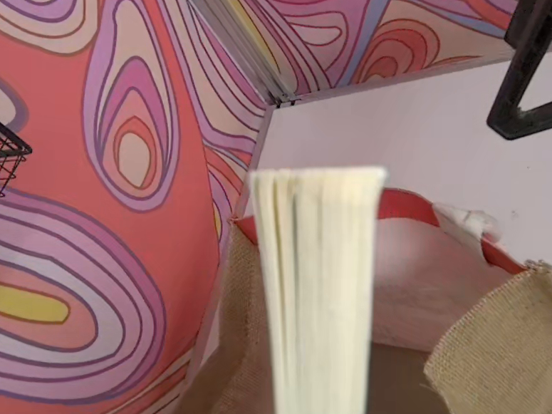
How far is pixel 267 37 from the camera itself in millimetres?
777

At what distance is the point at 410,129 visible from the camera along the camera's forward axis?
0.640m

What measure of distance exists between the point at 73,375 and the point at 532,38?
53.4 centimetres

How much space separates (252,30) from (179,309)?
42.2 cm

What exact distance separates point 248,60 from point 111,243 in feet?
1.233

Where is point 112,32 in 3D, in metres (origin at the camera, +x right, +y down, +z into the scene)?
(-0.202, -0.205, 0.606)

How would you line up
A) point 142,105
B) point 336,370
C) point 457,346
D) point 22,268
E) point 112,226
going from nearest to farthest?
point 336,370
point 457,346
point 22,268
point 112,226
point 142,105

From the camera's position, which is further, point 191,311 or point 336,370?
point 191,311

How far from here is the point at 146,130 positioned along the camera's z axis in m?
0.642

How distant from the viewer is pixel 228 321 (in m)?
0.348

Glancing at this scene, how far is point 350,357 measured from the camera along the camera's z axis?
0.064m

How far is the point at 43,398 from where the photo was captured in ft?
1.690

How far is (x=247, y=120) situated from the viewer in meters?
0.818

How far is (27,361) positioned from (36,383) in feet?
0.077

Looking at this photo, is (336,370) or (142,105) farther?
(142,105)

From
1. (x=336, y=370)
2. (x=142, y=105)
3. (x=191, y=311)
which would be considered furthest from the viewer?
(x=191, y=311)

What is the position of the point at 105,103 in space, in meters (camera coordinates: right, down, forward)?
(-0.206, -0.119, 0.594)

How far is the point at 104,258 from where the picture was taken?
1.902ft

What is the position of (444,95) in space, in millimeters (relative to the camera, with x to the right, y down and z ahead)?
(232, -144, 638)

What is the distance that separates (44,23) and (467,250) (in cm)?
49.2

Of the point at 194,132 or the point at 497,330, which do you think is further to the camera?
the point at 194,132

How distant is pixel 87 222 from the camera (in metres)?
0.566

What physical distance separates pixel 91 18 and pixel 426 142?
1.441ft
